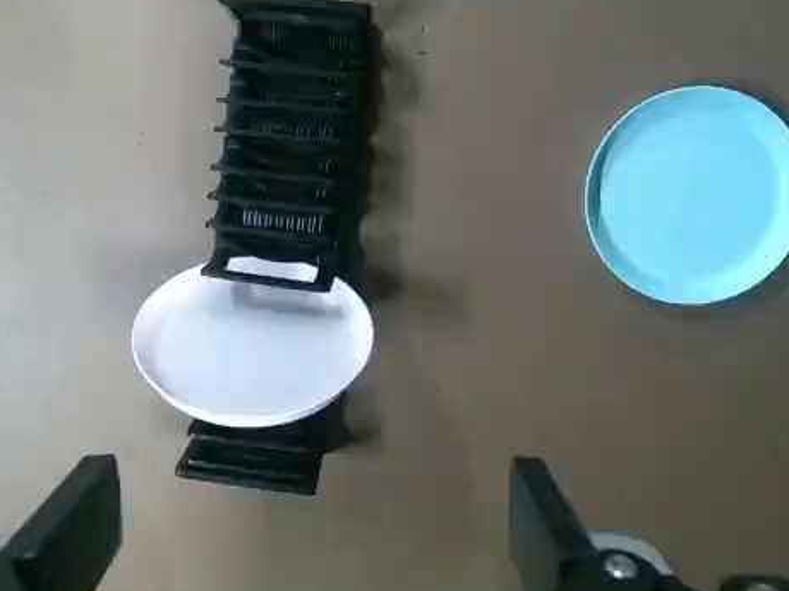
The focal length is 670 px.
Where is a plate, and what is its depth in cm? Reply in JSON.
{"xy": [698, 180], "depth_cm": 56.8}
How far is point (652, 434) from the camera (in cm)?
60.3
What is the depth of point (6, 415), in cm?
64.4
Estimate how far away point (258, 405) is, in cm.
46.6
